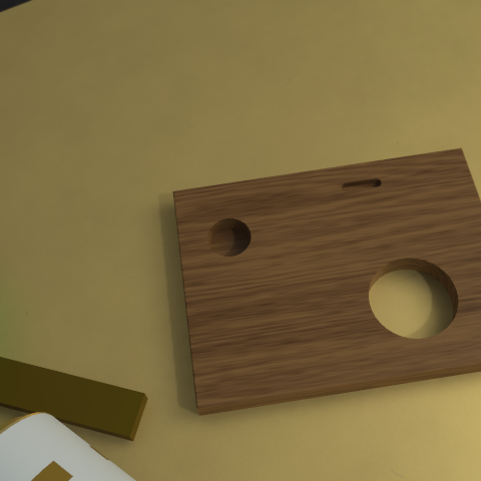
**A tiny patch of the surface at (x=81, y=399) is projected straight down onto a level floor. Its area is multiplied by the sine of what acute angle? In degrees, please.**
90°.

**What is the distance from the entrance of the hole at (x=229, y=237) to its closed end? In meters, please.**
0.01 metres.

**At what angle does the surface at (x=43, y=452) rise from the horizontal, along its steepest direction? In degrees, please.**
37°.

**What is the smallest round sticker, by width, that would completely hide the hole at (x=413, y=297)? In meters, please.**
0.04 metres.

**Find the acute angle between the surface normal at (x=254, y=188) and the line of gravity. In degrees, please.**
0°.

